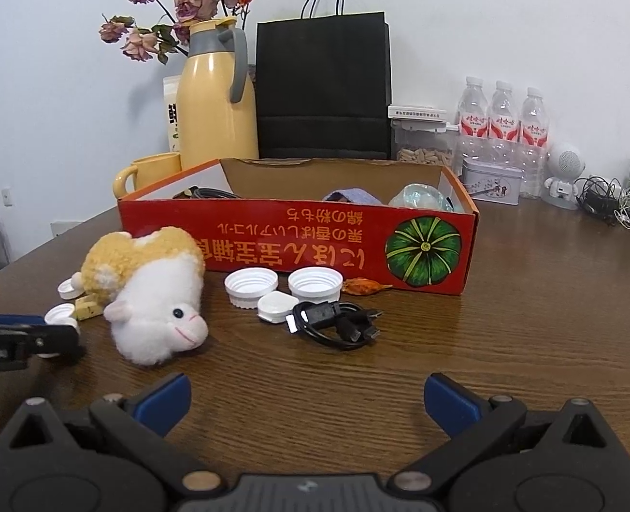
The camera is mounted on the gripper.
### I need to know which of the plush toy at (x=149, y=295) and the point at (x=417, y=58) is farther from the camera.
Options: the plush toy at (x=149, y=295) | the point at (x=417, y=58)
the point at (x=417, y=58)

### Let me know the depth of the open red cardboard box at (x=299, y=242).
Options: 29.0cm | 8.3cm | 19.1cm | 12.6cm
29.0cm

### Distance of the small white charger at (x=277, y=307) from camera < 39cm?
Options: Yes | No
Yes

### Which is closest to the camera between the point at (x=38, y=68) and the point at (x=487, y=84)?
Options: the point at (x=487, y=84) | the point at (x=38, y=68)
the point at (x=487, y=84)

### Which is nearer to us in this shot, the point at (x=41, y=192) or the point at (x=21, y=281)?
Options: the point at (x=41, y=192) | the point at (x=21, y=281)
the point at (x=21, y=281)

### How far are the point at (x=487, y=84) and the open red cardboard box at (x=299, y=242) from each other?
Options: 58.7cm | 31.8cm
58.7cm

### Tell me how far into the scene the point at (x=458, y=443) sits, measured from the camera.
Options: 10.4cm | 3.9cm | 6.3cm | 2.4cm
6.3cm

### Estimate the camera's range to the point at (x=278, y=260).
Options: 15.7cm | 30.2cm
30.2cm

